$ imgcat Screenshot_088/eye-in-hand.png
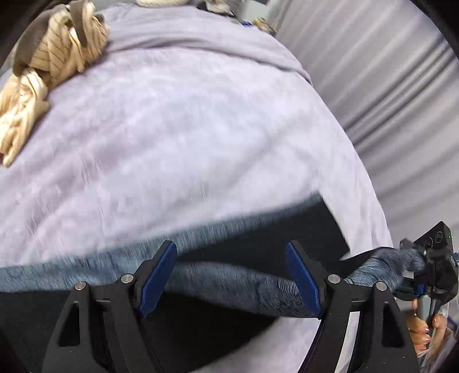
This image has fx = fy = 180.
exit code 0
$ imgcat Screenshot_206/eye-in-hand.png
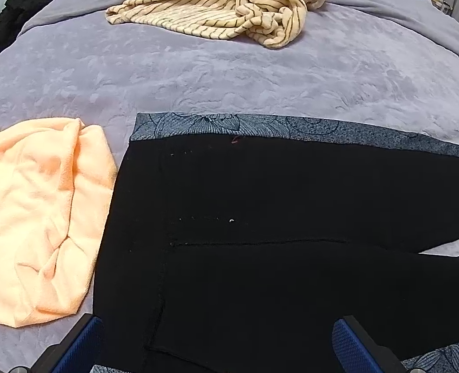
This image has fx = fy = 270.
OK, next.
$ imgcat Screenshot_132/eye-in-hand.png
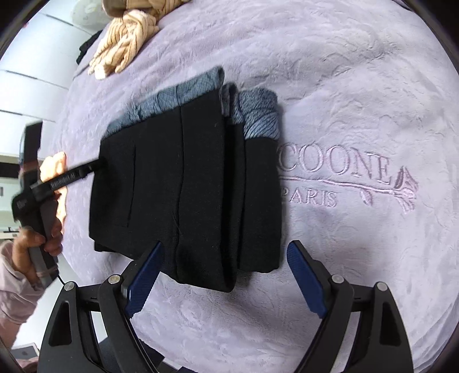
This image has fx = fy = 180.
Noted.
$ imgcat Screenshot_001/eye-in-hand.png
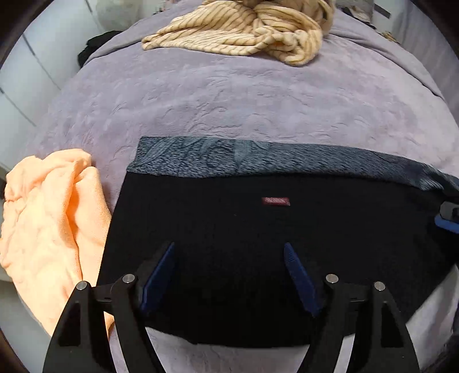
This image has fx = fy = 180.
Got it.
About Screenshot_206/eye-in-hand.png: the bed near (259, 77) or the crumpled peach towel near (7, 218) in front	The crumpled peach towel.
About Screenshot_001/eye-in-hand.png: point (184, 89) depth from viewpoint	24.4 centimetres.
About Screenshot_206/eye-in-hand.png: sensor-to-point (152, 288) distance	24.5 centimetres.
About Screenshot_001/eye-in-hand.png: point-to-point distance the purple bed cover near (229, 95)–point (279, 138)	10.3 centimetres.
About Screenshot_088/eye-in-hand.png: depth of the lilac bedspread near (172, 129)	26.7 centimetres.
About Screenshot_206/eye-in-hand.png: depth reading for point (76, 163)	30.6 centimetres.
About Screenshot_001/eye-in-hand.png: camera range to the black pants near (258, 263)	12.3 centimetres.
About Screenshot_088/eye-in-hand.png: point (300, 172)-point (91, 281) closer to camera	Point (91, 281).
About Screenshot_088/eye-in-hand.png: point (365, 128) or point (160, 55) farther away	Point (365, 128).
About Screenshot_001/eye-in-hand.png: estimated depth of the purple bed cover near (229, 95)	22.9 centimetres.
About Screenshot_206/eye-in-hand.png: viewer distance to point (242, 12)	52.1 centimetres.
